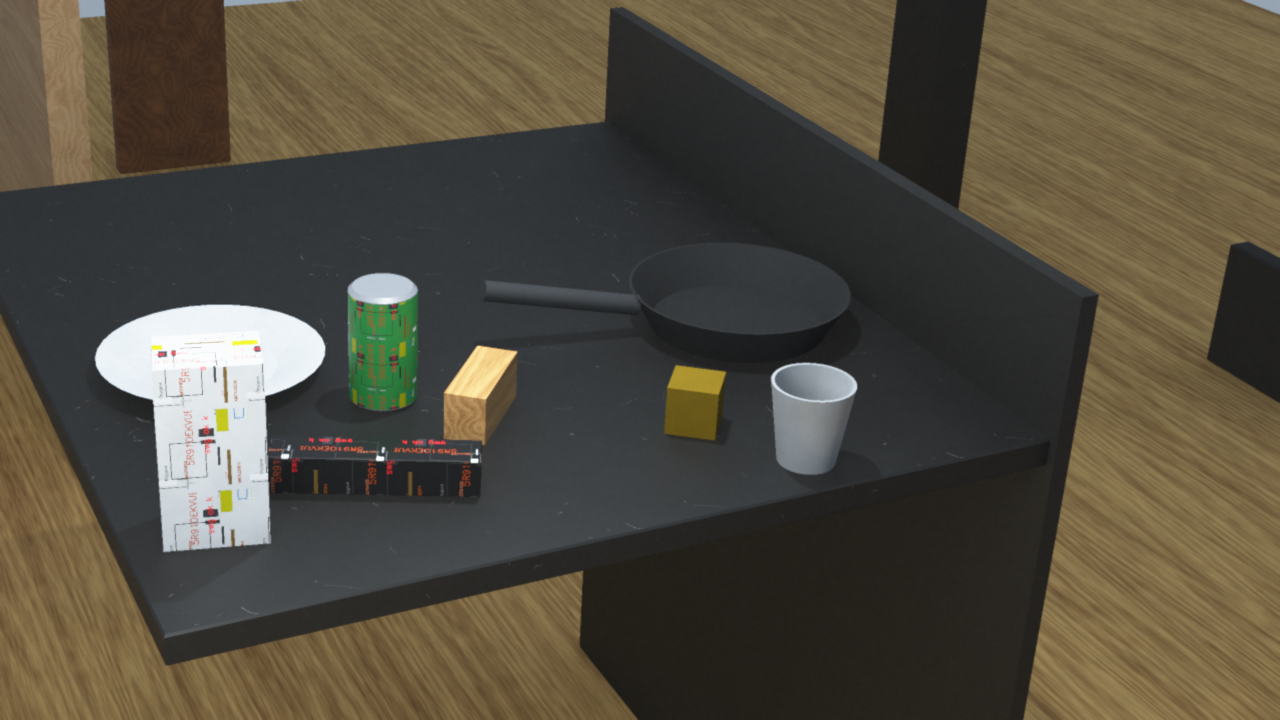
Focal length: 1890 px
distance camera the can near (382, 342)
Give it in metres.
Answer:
1.80 m, roughly.
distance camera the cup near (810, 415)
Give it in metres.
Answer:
1.73 m, roughly.
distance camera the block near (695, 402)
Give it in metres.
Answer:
1.81 m, roughly.
